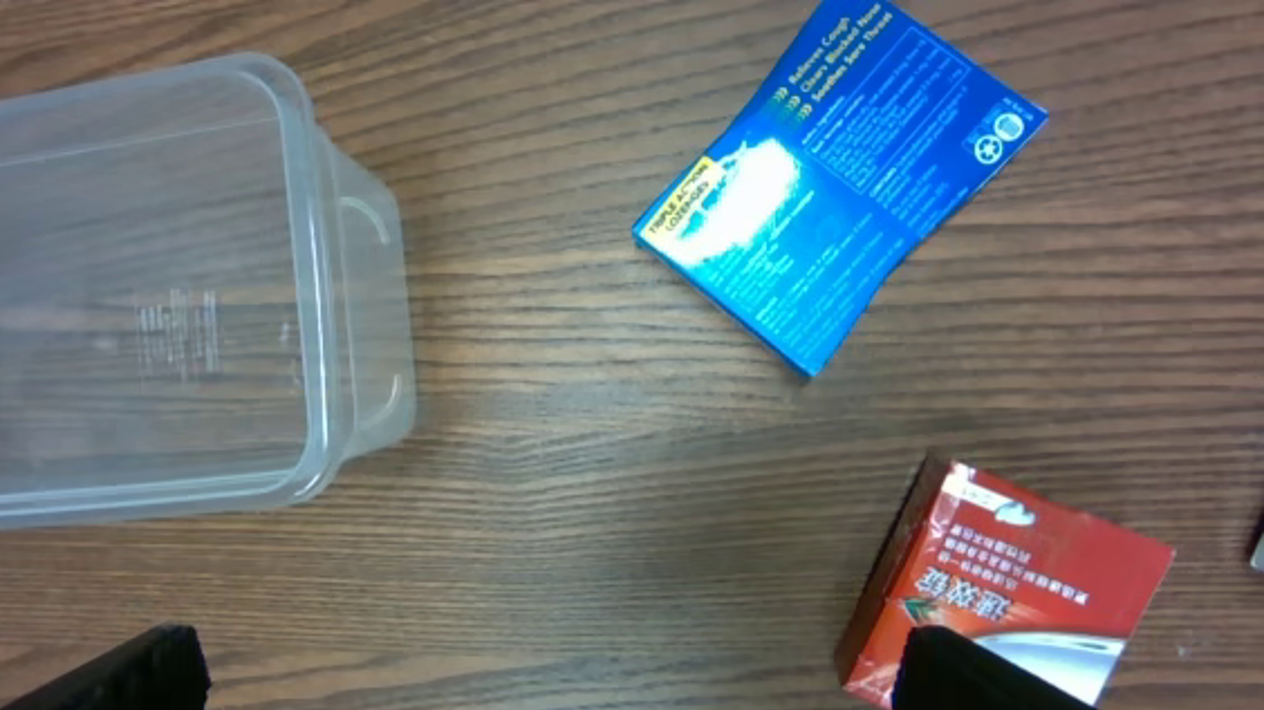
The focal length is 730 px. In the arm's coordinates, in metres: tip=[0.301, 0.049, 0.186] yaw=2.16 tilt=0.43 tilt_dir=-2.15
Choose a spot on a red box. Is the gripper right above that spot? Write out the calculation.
Red box: at (1002, 567)
Spot straight below the gripper: (631, 473)
Gap right in the picture ≈ 0.120 m
Gap up in the picture ≈ -0.022 m
Picture right, in the arm's axes = (cos(yaw), sin(yaw)) = (cos(2.16), sin(2.16)) = (-0.556, 0.831)
Picture up, in the arm's axes = (-sin(yaw), cos(yaw)) = (-0.831, -0.556)
Move = gap right × picture right + gap up × picture up = 0.120 × (-0.556, 0.831) + (-0.022) × (-0.831, -0.556) = (-0.048, 0.112) m
Goal = tip + move = (0.301, 0.049) + (-0.048, 0.112) = (0.253, 0.161) m
Length of the move = √((-0.048)² + 0.112²) = 0.122 m
Lined up (within 0.02 m)? 0.122 ≥ 0.02, so no
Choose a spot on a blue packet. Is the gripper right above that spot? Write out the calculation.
Blue packet: at (877, 131)
Spot straight below the gripper: (631, 473)
Gap right in the picture ≈ 0.081 m
Gap up in the picture ≈ 0.119 m
Picture right, in the arm's axes = (cos(yaw), sin(yaw)) = (cos(2.16), sin(2.16)) = (-0.556, 0.831)
Picture up, in the arm's axes = (-sin(yaw), cos(yaw)) = (-0.831, -0.556)
Move = gap right × picture right + gap up × picture up = 0.081 × (-0.556, 0.831) + 0.119 × (-0.831, -0.556) = (-0.144, 0.001) m
Goal = tip + move = (0.301, 0.049) + (-0.144, 0.001) = (0.157, 0.050) m
Length of the move = √((-0.144)² + 0.001²) = 0.144 m
Lined up (within 0.02 m)? 0.144 ≥ 0.02, so no
